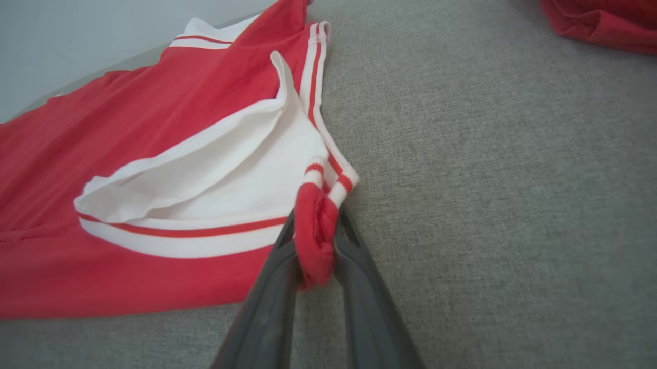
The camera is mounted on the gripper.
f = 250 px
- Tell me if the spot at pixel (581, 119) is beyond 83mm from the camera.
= Yep
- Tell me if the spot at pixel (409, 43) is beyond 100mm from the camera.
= Yep
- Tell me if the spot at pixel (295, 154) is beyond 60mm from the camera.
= Yep
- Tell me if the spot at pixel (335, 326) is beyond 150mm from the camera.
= Nope
